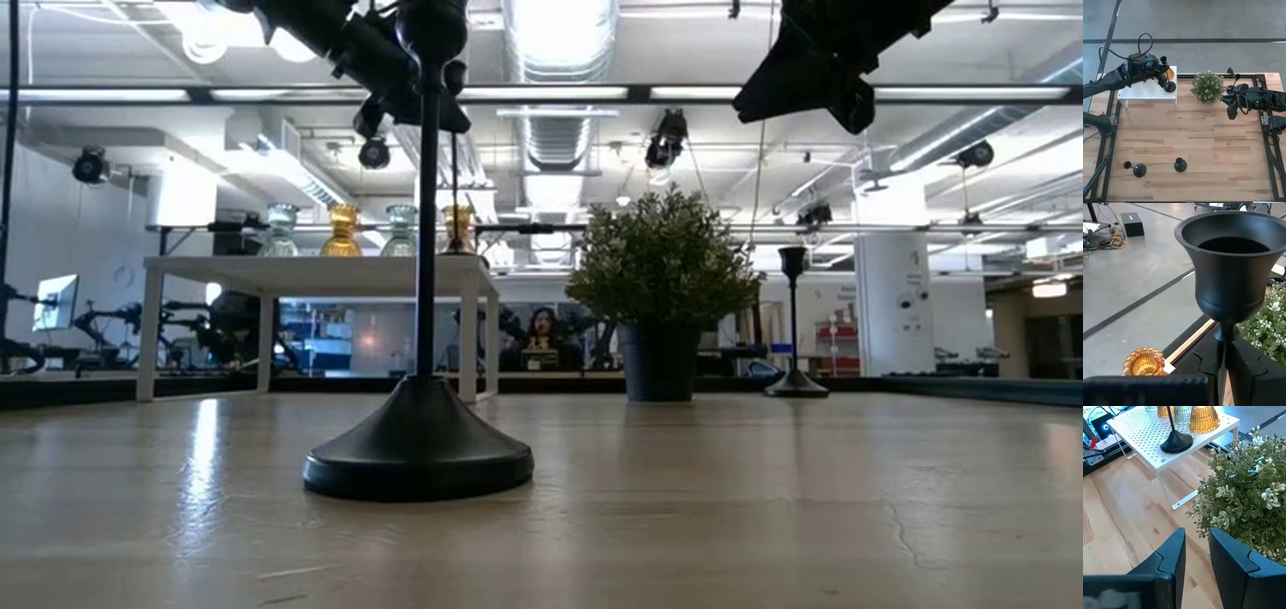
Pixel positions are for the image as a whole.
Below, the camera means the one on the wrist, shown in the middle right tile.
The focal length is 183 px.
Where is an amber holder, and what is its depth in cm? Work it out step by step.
Location: (1145, 362)
Edges: (1124, 361), (1164, 361)
Apparent size = 1164 - 1124 = 40 px
Actual size ~ 3.8 cm
Depth = focal length * actual size / apparent size = 183 * 3.8 / 40 = 17.4 cm
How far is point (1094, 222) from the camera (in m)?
2.68
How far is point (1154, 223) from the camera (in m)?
3.30
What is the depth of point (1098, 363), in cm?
129.5
